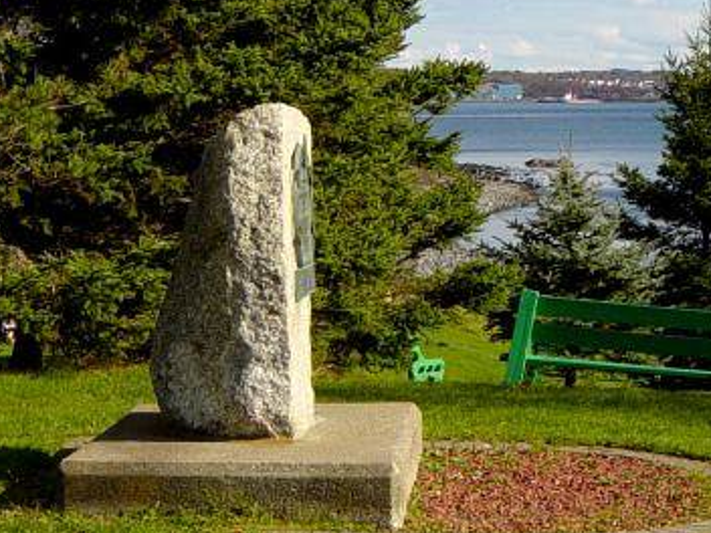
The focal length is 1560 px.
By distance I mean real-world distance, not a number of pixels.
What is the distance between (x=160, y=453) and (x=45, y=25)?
28.2ft

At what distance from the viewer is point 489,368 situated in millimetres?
30636

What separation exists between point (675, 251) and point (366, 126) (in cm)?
957

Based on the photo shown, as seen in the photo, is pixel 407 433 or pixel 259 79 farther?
pixel 259 79

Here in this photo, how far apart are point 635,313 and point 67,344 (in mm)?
5680

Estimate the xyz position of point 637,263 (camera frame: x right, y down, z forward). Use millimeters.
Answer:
(4622, -49, 25469)

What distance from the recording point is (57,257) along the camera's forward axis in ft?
51.8

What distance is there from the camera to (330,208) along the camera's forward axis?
1836cm

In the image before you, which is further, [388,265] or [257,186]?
[388,265]

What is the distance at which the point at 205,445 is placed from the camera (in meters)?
8.85

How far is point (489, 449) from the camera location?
10748 mm

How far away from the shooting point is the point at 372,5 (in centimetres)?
2123

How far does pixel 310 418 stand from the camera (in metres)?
9.26

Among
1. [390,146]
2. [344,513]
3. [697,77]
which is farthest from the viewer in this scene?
[697,77]

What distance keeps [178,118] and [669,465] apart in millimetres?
7943

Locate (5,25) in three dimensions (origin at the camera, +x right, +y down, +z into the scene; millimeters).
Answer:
(-3509, -2422, 15844)

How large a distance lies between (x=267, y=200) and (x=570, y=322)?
8.09m

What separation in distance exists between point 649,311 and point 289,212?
6.34 m

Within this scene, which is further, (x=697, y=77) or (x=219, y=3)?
(x=697, y=77)

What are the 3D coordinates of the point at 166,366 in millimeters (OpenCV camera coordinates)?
(-1078, 572, 9020)

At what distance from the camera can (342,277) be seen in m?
18.1

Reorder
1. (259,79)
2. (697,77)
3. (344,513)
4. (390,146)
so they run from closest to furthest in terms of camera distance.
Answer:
(344,513)
(259,79)
(390,146)
(697,77)

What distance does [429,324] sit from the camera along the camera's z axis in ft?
67.1
